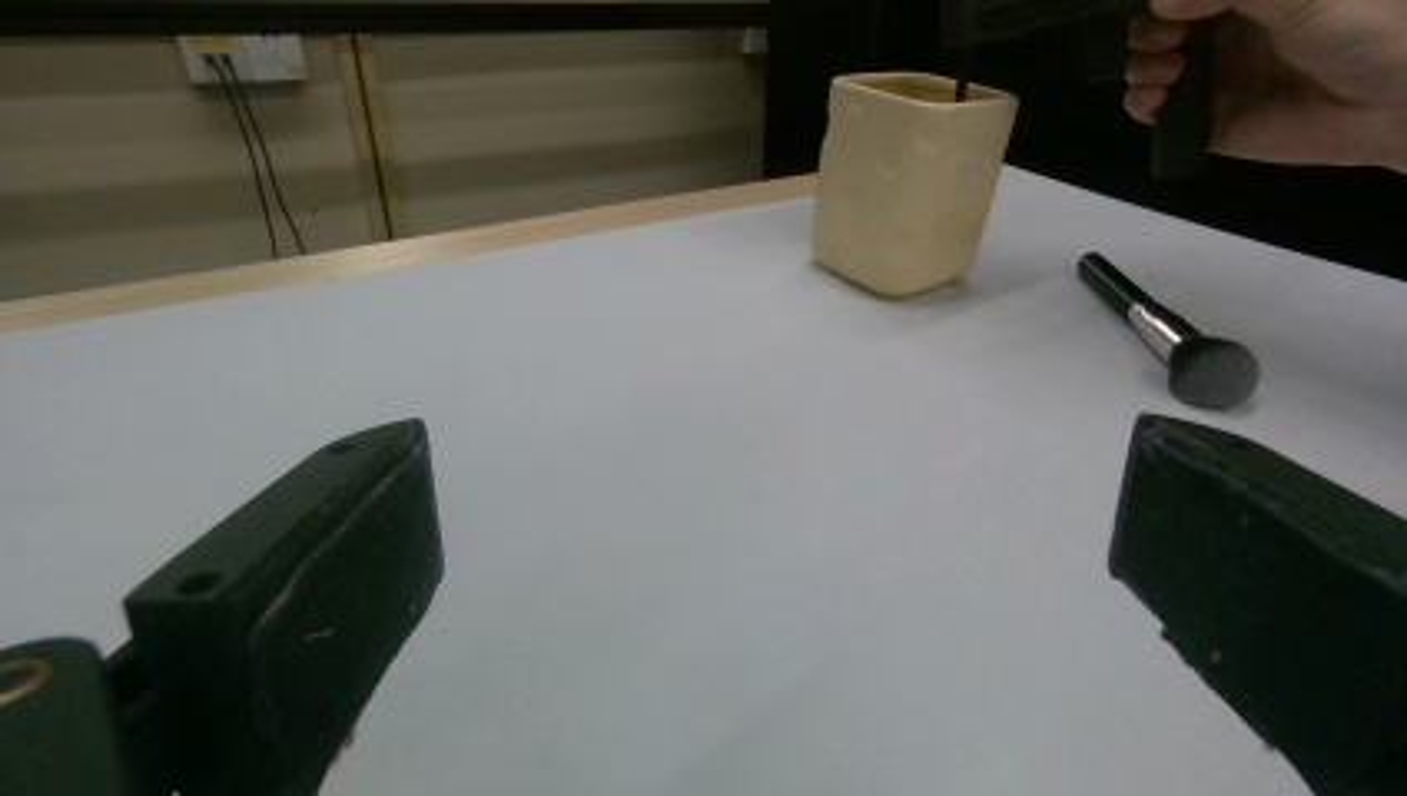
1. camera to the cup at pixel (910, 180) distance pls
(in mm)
Maybe 373 mm.
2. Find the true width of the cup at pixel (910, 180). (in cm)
Something like 9.6 cm.
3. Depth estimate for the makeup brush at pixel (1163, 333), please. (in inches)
Looks like 14.7 in.
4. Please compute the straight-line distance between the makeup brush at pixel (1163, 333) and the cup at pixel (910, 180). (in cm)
15.4 cm
